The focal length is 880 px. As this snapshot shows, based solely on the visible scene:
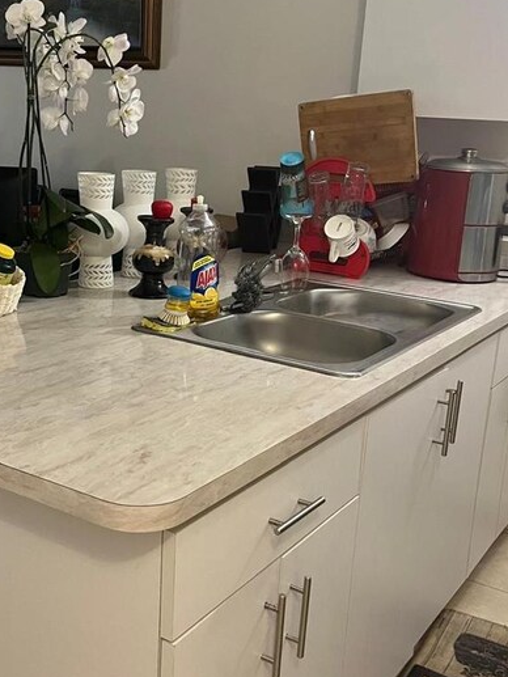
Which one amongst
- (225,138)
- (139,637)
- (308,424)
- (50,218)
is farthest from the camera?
(225,138)

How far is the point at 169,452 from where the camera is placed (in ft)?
3.86

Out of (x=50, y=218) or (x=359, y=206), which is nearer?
(x=50, y=218)

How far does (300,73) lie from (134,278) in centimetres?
99

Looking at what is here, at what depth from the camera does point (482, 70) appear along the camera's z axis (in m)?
2.27

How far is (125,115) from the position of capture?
2.00 meters

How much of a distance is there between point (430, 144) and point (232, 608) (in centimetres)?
183

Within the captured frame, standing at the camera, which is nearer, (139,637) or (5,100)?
(139,637)

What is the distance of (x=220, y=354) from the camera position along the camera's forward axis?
1665mm

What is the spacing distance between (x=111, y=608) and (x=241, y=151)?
6.90ft

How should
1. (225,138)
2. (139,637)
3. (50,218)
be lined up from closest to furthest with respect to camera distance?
1. (139,637)
2. (50,218)
3. (225,138)

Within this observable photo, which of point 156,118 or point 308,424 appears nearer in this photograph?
point 308,424

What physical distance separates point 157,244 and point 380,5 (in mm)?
933

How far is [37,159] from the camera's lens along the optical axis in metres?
3.38

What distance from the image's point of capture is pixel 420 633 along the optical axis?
2.04 metres

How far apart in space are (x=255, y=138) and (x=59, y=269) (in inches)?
44.7

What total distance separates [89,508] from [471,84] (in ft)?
5.55

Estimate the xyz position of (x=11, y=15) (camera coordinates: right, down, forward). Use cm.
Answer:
(-51, -68, 182)

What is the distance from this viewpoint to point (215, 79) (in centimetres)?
298

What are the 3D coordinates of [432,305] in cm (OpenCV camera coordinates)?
(44, -8, 219)

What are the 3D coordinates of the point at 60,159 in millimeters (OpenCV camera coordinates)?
(-750, -696, 3383)

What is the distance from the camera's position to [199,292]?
1.86 m

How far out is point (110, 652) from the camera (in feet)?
3.74
